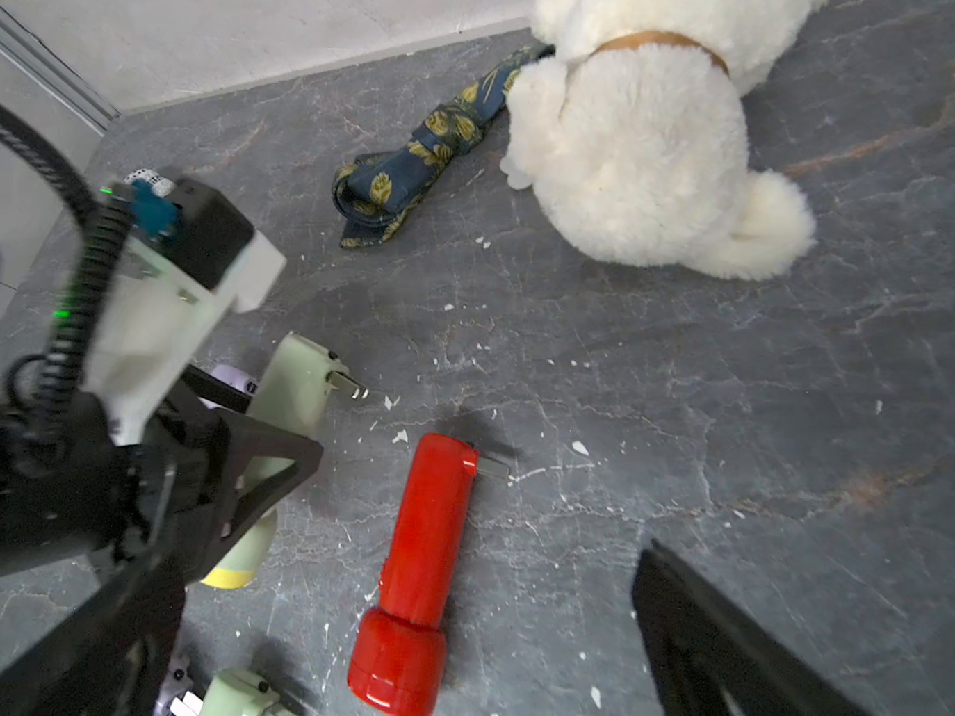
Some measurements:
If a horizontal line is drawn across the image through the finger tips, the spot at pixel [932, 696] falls below it.
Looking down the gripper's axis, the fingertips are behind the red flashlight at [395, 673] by 58 mm.
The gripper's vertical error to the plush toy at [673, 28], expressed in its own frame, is 97 mm up.
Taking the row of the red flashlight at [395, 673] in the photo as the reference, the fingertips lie above it.
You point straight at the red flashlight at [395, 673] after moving 10 mm left and 152 mm down.
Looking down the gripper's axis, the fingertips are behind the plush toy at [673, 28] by 212 mm.
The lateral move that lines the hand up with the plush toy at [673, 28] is 131 mm right.
